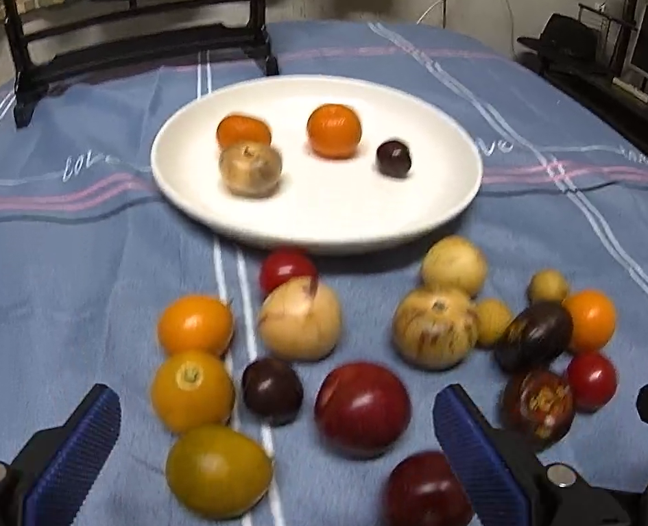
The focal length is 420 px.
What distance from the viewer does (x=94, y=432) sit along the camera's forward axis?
0.084 metres

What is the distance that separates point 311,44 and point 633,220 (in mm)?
508

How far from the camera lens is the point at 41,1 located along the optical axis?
0.756m

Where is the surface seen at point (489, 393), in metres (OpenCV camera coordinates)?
(0.088, 0.067, 0.201)

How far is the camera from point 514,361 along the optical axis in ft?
0.638

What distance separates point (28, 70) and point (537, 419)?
2.181 feet

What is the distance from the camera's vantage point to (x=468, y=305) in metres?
0.206

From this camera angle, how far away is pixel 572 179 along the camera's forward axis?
35.4 centimetres

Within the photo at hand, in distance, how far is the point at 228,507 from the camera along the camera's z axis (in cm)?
13.5

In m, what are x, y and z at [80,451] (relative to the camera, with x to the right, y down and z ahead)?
(-0.053, 0.043, 0.076)

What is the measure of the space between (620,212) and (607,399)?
22.7cm

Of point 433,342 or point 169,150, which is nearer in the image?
point 433,342

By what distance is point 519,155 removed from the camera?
37.5 cm

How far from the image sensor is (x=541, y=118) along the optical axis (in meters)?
0.448

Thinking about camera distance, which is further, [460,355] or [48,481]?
[460,355]

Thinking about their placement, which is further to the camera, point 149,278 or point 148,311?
point 149,278

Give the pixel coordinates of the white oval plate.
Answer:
(439, 209)

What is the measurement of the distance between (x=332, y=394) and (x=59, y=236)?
23.2 centimetres
